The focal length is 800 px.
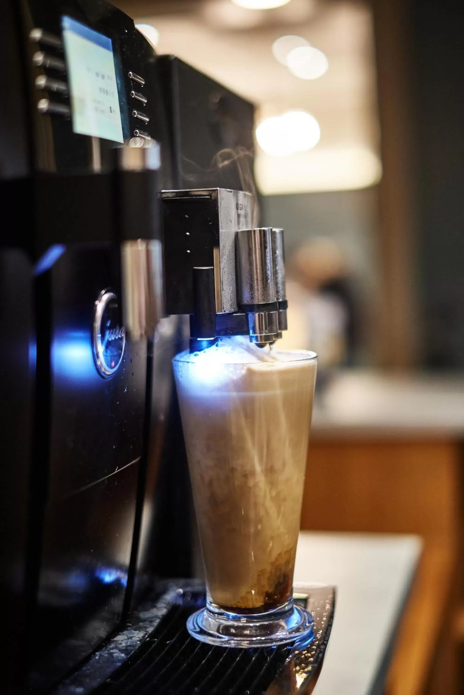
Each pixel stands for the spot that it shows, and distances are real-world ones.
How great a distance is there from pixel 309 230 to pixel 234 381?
3.84 m

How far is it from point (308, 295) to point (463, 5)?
143 centimetres

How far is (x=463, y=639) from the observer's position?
76.0 inches

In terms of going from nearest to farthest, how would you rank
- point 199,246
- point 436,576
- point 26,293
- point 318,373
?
point 26,293 → point 199,246 → point 436,576 → point 318,373

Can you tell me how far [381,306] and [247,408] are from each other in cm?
311

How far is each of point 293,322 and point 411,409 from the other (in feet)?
1.48

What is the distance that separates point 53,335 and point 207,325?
0.38ft

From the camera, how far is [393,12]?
11.4 feet

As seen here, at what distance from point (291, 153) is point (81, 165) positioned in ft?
12.4

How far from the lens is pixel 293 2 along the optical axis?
10.8ft

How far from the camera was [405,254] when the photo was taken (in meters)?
3.54

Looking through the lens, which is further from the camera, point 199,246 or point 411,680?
point 411,680

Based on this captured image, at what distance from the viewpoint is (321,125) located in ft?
13.3

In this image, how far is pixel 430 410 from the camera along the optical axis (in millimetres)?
2344

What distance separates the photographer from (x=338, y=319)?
3246 millimetres

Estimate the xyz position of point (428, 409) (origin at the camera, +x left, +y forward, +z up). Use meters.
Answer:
(-0.58, 2.37, -0.18)

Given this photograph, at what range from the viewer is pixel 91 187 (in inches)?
18.5

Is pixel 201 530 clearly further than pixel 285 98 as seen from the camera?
No

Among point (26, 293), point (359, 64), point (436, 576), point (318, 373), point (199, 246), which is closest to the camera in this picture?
point (26, 293)

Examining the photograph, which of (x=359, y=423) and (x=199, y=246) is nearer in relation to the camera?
(x=199, y=246)

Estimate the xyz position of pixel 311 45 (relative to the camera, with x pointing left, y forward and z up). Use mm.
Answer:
(-358, 3611, 1356)

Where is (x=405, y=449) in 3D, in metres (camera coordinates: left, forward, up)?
(-0.48, 2.21, -0.28)

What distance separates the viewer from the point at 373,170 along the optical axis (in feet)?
13.0
